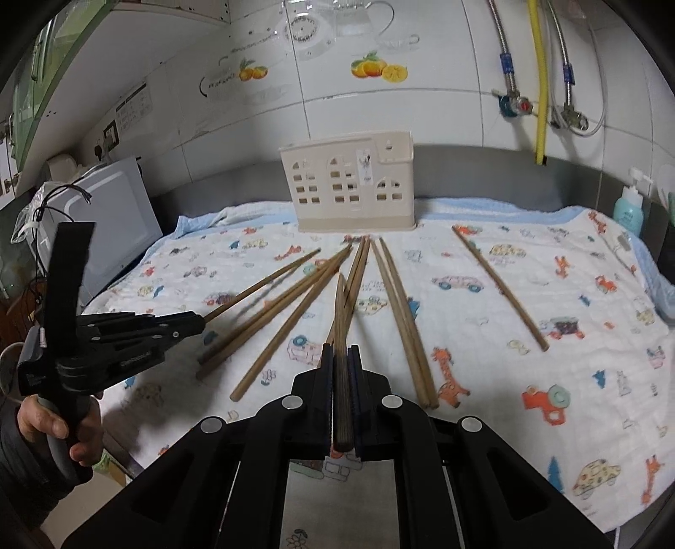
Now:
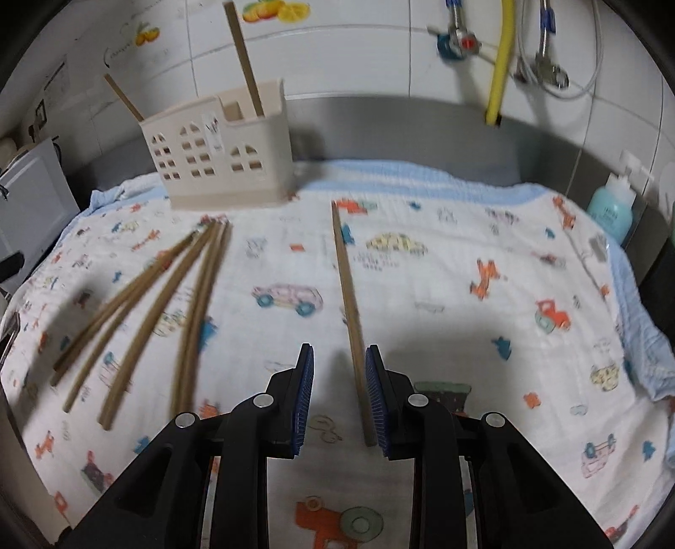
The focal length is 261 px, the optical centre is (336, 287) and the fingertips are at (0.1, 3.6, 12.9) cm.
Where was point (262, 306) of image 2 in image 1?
[444, 289]
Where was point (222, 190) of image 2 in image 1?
[360, 215]
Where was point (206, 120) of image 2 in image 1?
[360, 155]
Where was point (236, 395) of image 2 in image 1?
[458, 340]
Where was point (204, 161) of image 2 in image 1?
[351, 189]
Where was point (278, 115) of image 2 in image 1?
[412, 158]
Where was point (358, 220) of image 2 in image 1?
[476, 238]
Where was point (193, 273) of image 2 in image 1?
[370, 272]
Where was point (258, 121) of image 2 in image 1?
[405, 161]
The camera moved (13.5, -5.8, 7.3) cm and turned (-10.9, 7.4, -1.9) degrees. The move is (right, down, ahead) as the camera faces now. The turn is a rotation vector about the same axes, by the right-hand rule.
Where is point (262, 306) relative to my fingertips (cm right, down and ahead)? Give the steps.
In image 1: (444, 289)
Lens distortion: too large to triangulate
Estimated depth: about 18.8 cm
Right of the camera: about -5.6 cm
Down from the camera: about 1.4 cm
From the fingertips = (right, down, depth) - fingertips = (-5.6, 1.4, 18.8) - (0.1, 3.6, 12.9) = (-5.7, -2.2, 5.9) cm
Would the fingertips close on that exact spot? no
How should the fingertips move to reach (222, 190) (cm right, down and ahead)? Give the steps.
In image 1: (360, 215)
Lens distortion: too large to triangulate
Estimated depth: about 27.5 cm
Right of the camera: about -13.8 cm
Down from the camera: about -11.6 cm
From the fingertips = (right, down, depth) - fingertips = (-13.8, -11.6, 27.5) - (0.1, 3.6, 12.9) = (-13.9, -15.2, 14.6) cm
Would the fingertips close on that exact spot? no
